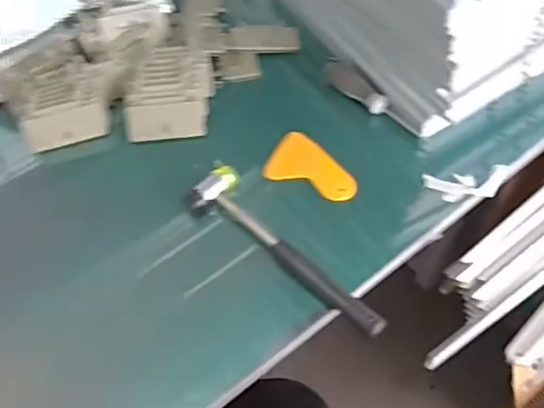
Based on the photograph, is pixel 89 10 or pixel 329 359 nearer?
pixel 89 10

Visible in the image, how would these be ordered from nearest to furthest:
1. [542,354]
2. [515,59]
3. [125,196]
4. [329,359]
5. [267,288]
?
[515,59] → [542,354] → [267,288] → [125,196] → [329,359]

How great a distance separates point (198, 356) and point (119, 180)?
32.9cm

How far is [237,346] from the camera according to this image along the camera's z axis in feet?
2.489

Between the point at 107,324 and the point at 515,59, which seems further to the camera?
the point at 107,324

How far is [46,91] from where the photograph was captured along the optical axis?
0.659 m

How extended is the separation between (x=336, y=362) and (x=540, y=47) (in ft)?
2.362

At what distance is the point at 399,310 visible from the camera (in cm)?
120.3

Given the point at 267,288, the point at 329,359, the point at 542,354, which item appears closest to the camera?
the point at 542,354

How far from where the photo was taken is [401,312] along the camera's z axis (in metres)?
1.202

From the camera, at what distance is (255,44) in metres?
0.736

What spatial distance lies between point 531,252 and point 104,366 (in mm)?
560

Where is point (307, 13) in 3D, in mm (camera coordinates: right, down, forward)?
(46, -247, 748)

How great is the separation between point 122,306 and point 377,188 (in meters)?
0.392

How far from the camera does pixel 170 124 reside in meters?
0.678

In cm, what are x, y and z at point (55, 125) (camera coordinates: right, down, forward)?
(-24.4, -8.9, 66.3)

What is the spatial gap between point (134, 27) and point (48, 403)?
46.1 cm

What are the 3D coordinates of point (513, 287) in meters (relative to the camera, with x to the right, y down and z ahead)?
(0.312, 0.107, 0.728)

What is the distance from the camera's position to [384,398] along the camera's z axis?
1166mm

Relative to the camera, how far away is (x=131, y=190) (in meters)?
0.936

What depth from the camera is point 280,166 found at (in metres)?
0.638

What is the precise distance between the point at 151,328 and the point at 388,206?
1.219 ft

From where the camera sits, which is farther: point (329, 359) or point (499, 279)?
point (329, 359)
